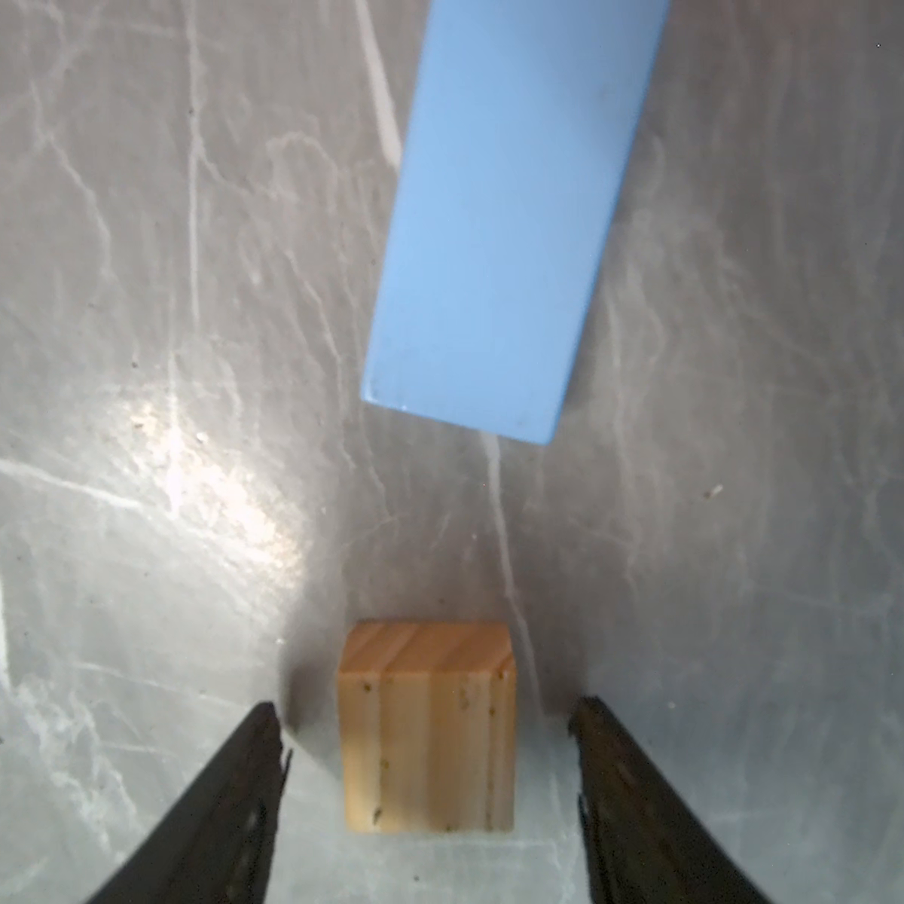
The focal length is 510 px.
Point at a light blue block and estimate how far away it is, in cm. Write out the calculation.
Location: (534, 73)
Edges: (402, 173), (610, 223)
Size in pixels = √((610 - 402)² + (223 - 173)²) = 214 px
Actual size ≈ 2.8 cm
Depth = focal length × actual size / size in pixels = 510 × 2.8 / 214 = 6.7 cm
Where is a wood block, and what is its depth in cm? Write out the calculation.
Location: (424, 676)
Edges: (340, 727), (514, 727)
Size in pixels = 514 - 340 = 174 px
Actual size ≈ 2.9 cm
Depth = focal length × actual size / size in pixels = 510 × 2.9 / 174 = 8.5 cm
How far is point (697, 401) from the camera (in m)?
0.09
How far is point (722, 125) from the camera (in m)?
0.08
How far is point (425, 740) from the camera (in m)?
0.09
